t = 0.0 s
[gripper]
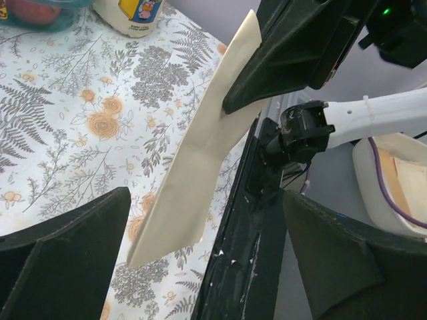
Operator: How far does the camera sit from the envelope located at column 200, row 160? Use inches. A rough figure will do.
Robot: 6 inches
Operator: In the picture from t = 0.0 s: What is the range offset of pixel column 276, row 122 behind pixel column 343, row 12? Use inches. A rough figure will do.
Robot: 17 inches
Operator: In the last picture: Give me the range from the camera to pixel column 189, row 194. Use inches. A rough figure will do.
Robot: 6 inches
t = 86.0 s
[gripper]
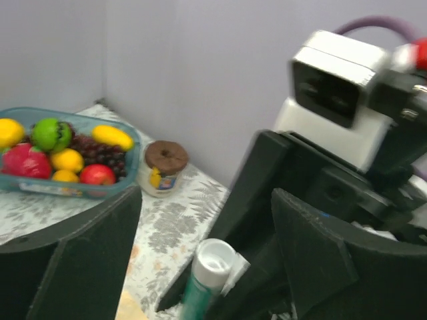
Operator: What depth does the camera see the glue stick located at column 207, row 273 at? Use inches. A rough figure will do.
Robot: 5 inches
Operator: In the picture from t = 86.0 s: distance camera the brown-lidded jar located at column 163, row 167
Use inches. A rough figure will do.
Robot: 25 inches
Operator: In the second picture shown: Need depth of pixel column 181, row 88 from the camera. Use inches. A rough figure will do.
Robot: 30 inches
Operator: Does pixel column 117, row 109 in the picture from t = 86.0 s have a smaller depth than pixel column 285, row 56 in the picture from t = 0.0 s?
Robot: no
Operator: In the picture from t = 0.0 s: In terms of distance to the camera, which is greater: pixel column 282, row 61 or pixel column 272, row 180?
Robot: pixel column 272, row 180
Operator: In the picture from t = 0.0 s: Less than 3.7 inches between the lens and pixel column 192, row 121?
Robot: no
